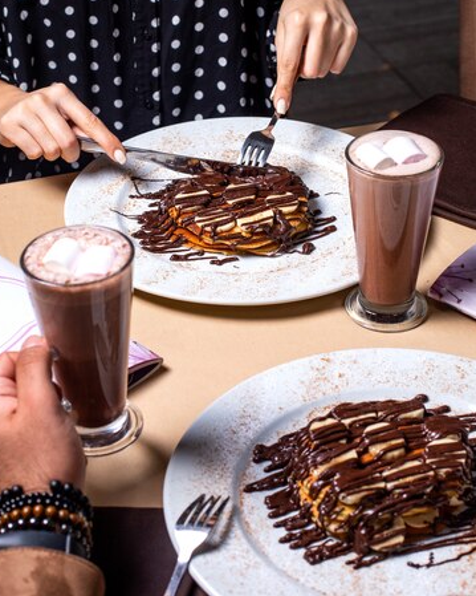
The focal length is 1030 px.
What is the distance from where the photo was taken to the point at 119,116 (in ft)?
5.54

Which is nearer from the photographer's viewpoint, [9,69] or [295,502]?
[295,502]

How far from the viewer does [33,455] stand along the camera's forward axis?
814 mm

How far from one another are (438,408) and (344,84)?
2587 mm

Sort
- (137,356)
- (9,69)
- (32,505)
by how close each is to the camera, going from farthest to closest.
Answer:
(9,69) → (137,356) → (32,505)

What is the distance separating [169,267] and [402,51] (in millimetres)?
2641

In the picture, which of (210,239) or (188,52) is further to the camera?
(188,52)

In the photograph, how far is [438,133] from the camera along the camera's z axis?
4.57 ft

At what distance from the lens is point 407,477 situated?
0.85m

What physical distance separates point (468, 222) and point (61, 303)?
596 mm

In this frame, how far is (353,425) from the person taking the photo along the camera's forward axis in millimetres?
897

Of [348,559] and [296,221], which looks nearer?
[348,559]

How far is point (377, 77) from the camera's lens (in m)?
3.45

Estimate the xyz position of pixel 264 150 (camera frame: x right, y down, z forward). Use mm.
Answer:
(35, -197, 1368)

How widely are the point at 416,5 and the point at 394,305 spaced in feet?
9.83

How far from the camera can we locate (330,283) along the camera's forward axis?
113 centimetres

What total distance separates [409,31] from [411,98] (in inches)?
18.9

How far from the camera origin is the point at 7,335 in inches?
41.9

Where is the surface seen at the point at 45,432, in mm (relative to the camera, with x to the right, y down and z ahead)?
(-154, 107, 823)

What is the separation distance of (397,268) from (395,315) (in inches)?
2.2

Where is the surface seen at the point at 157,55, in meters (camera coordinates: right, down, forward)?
(-0.13, -0.39, 1.65)

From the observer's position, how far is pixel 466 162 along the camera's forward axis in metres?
1.35

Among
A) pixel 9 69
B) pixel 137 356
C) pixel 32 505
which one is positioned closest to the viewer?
pixel 32 505
